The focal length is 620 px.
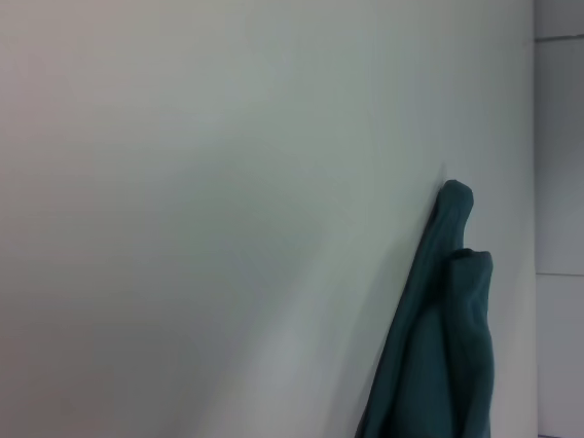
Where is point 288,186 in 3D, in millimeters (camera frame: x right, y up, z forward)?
(-1, 9, 166)

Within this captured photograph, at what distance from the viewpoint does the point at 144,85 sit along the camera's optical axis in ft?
0.37

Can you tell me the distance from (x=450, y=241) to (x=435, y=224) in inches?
0.50

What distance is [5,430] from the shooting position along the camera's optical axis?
0.09 meters

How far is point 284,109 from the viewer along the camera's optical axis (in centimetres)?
16.3

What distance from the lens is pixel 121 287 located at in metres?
0.11

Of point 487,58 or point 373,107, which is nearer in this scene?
point 373,107

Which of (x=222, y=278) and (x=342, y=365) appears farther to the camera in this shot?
(x=342, y=365)

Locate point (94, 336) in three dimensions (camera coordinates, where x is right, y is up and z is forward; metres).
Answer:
(-0.032, -0.019, 0.102)

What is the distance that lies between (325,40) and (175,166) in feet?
0.29

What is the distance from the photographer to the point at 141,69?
111 mm

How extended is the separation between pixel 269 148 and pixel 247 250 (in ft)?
0.09

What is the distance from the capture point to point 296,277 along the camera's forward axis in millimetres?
172

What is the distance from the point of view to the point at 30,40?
9.2 centimetres

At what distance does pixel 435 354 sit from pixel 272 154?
0.14m

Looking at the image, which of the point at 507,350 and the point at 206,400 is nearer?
the point at 206,400

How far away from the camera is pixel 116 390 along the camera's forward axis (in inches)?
4.23

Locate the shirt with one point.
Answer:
(439, 351)
